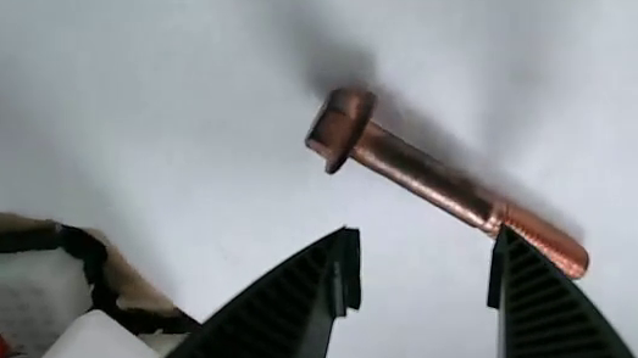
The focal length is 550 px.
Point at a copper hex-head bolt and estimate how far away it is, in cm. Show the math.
Location: (343, 132)
Edge pixels: (317, 116), (584, 249)
Span in pixels = √((584 − 317)² + (249 − 116)²) = 298 px
Actual span ≈ 7.9 cm
Depth = focal length × actual span ÷ span in pixels = 550 × 7.9 ÷ 298 = 14.6 cm
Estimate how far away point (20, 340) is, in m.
0.221
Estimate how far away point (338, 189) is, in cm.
15.7
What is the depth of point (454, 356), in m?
0.184
